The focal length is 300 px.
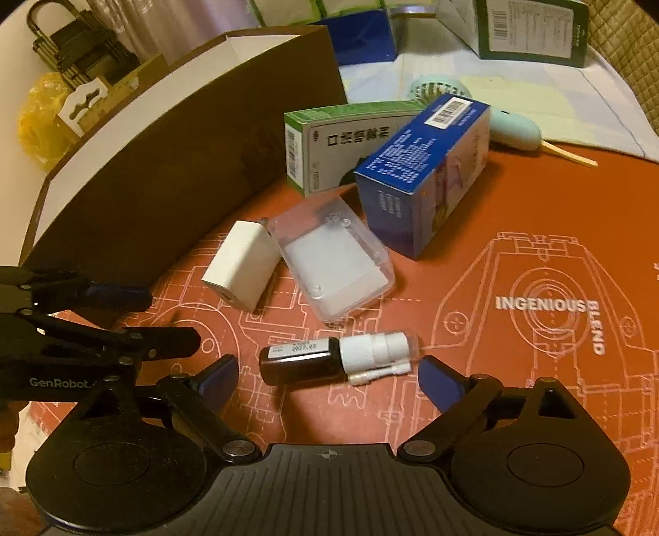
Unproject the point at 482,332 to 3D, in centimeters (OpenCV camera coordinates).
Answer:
(9.2, 2.8, 16.7)

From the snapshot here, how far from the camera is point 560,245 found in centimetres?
17.6

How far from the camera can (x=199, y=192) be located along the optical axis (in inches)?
9.49

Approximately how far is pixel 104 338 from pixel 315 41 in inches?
10.53

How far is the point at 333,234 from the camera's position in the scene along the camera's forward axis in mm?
231

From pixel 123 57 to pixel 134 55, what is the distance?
0.074 m

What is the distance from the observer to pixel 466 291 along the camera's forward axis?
7.20 inches

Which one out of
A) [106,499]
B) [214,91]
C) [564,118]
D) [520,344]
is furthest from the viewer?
[564,118]

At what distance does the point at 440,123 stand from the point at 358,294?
0.127 metres

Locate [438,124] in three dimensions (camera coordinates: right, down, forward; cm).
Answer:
(7.1, -10.5, 17.3)

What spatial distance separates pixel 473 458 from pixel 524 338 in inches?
5.43

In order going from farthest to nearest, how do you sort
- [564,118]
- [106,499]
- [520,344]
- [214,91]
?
[564,118] → [214,91] → [520,344] → [106,499]

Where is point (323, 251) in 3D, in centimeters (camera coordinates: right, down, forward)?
(-0.4, -2.5, 22.5)

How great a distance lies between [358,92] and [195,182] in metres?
0.235

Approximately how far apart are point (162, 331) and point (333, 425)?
11.1 centimetres

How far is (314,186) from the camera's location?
20.1cm

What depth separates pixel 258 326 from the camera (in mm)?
210

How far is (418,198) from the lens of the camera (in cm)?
15.8

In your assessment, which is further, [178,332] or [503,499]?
[178,332]

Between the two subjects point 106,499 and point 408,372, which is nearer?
point 106,499

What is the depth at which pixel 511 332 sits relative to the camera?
16.1cm

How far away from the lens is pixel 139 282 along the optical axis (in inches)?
9.96

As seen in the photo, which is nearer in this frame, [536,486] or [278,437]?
[536,486]
